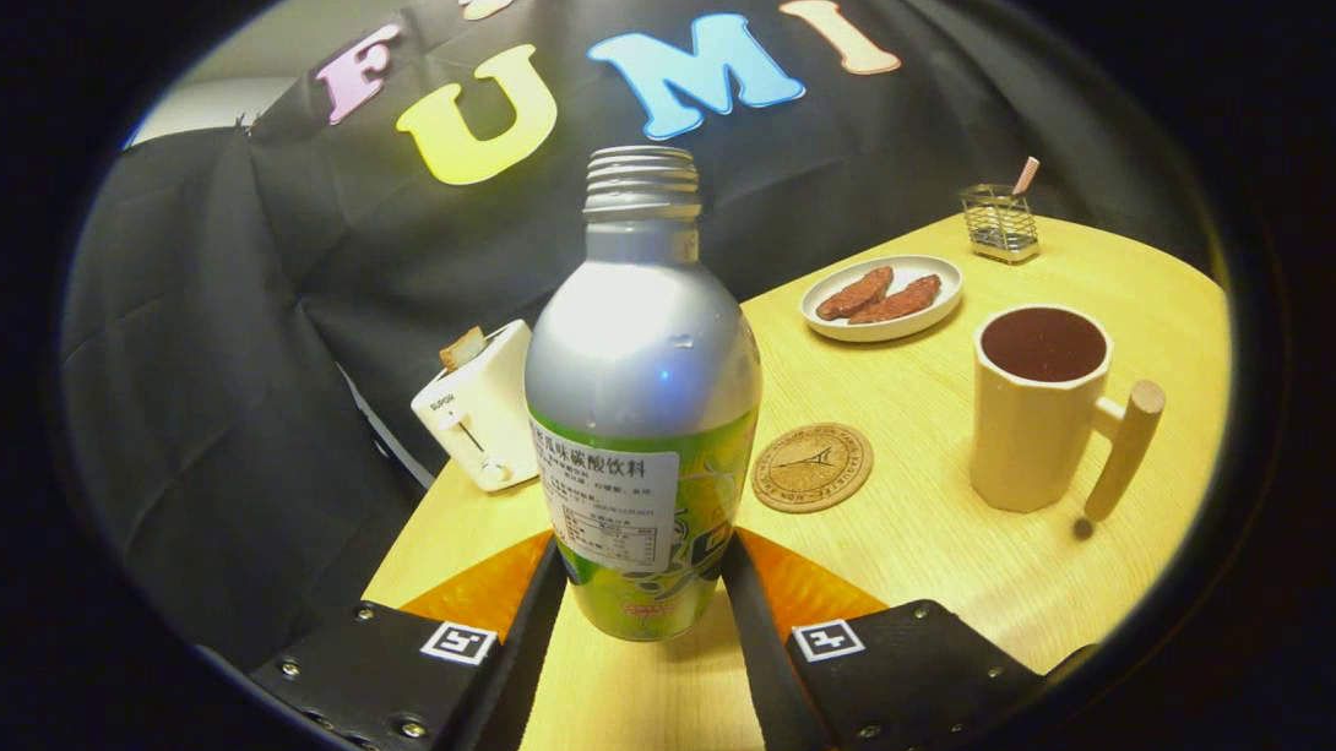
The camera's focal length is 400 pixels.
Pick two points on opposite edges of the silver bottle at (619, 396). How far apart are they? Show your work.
Actual span ≈ 5.4 cm
Edge pixels: (530, 414), (761, 370)
Apparent span = √((761 - 530)² + (414 - 370)²) = 235 px
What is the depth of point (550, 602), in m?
0.106
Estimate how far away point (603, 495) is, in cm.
8.9
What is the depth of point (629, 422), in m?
0.079
